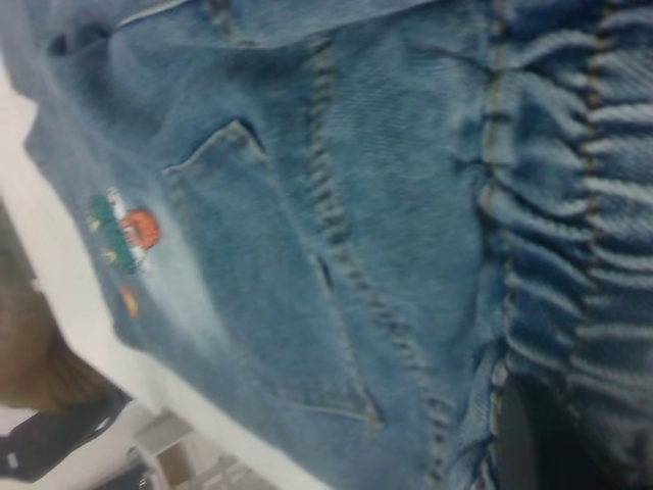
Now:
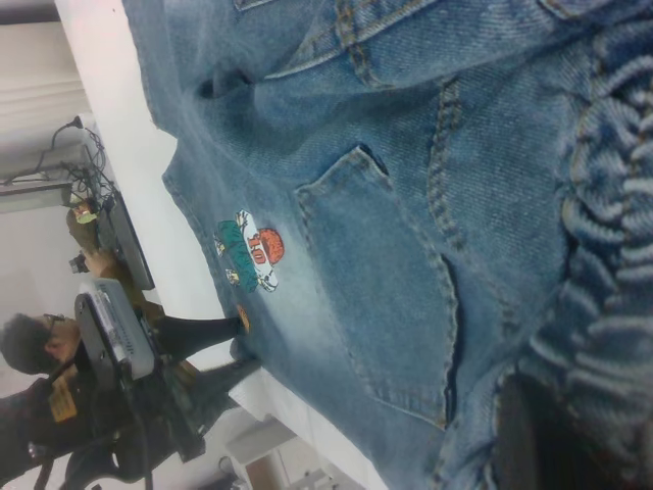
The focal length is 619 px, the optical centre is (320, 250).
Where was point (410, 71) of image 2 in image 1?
[280, 31]
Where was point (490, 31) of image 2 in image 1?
out of view
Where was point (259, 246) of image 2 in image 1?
[129, 229]
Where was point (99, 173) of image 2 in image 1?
out of view
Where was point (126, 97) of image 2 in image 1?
out of view
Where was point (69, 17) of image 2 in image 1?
out of view
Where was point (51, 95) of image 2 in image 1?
out of view
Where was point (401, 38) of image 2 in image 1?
out of view
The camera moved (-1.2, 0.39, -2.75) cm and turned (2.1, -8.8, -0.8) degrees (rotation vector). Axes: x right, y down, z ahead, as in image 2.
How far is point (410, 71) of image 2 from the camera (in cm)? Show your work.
Same point in image 1: (280, 31)
Lens distortion: small
Corrected for the turn = (280, 31) rotated by (-2.1, 8.8, 0.8) degrees = (378, 56)
Shift in x = 378 - 410 = -32 px
Pixels from centre = 378 - 320 = 58 px
Depth = (focal length · move right - pixels from centre · move ahead) / shift = (619 · (-1.2) - 58 · (-2.75)) / (-32) = (-742.8 - (-159.5)) / (-32) = -583.3 / (-32) = 18.2 cm
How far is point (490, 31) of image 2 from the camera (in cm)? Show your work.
Same point in image 1: out of view, so can't triangulate
Estimated depth ≈ 15.9 cm
